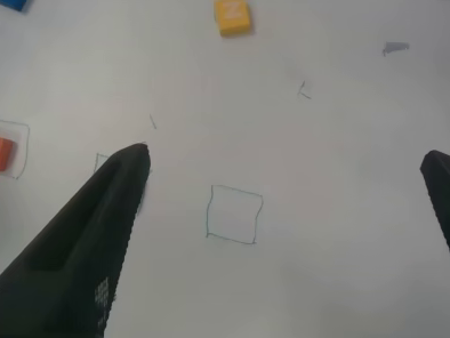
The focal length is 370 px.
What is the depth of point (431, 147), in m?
0.37
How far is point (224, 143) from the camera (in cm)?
35.5
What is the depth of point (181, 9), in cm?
35.9
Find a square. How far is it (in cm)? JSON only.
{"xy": [234, 204], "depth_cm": 35.2}
